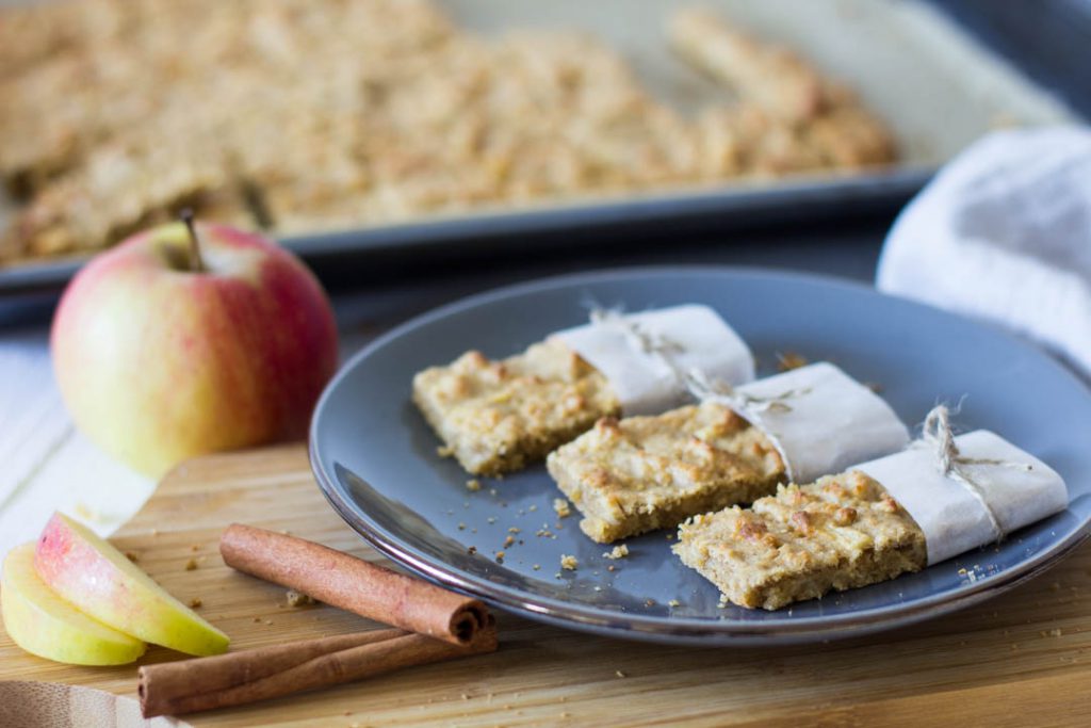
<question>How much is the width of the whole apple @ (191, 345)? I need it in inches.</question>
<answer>~3.1 inches.</answer>
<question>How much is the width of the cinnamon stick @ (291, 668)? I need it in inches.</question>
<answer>~0.4 inches.</answer>
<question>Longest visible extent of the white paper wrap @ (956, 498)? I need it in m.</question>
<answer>~0.050 metres.</answer>
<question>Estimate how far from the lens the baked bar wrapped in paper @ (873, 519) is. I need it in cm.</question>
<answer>~47.1 centimetres.</answer>
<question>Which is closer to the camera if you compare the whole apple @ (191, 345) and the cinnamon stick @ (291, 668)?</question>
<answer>The cinnamon stick.</answer>
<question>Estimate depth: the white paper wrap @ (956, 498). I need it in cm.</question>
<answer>~47.3 centimetres.</answer>
